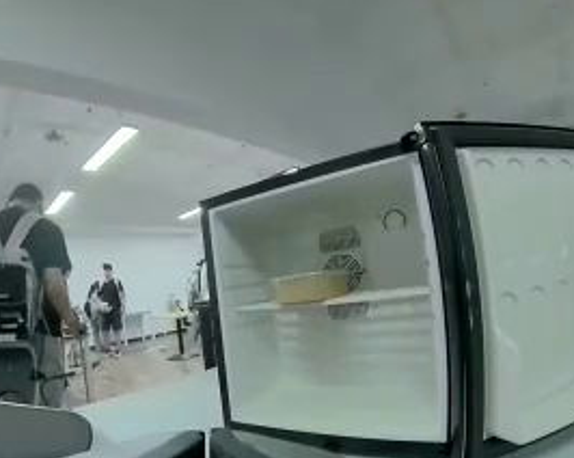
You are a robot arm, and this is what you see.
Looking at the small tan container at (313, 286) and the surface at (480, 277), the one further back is the small tan container at (313, 286).
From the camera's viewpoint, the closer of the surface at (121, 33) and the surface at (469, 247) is the surface at (469, 247).
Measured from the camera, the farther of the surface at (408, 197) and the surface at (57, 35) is the surface at (57, 35).
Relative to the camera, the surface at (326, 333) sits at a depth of 0.718 m.
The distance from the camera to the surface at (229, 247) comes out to 0.654 m.
